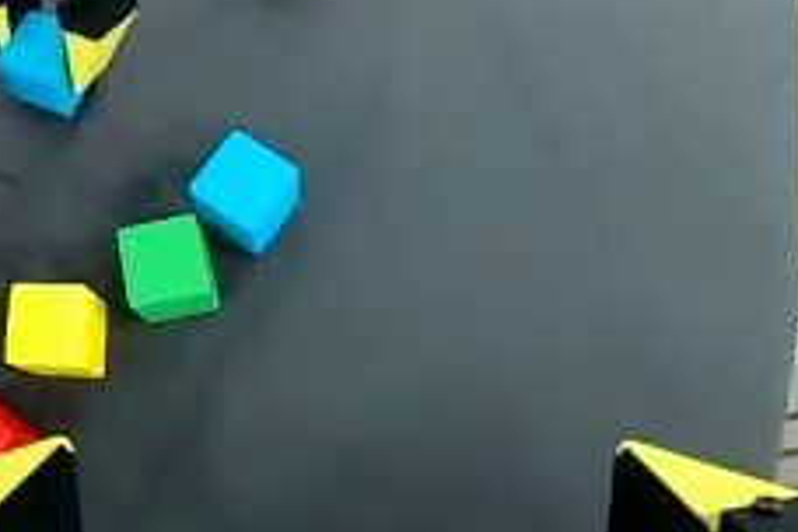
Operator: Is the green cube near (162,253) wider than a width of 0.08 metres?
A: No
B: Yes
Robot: A
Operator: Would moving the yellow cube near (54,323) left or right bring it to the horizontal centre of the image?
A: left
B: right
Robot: B
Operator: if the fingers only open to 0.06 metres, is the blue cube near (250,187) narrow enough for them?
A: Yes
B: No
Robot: A
